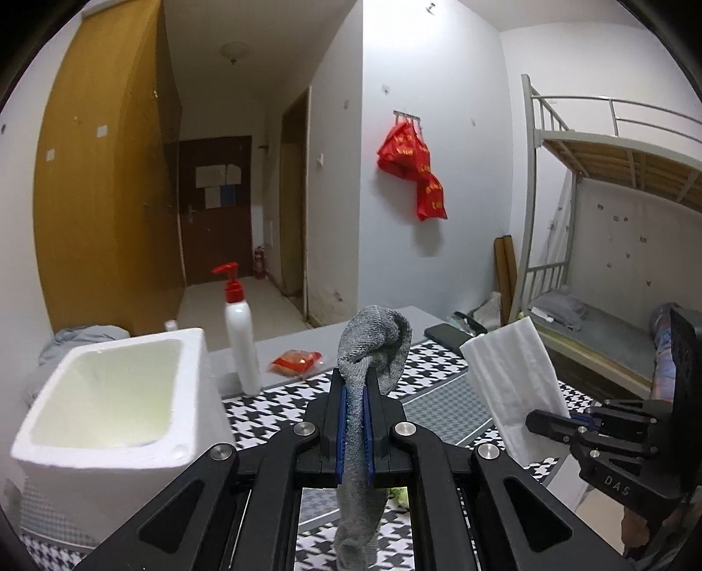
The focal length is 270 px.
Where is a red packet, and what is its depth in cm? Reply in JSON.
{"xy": [296, 363], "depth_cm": 43.9}
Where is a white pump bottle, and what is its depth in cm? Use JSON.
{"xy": [239, 334], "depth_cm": 34.6}
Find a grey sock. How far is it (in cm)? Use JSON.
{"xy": [373, 343], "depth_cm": 11.8}
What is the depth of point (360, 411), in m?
0.097
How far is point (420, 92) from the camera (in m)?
1.269
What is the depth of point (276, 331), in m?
2.212
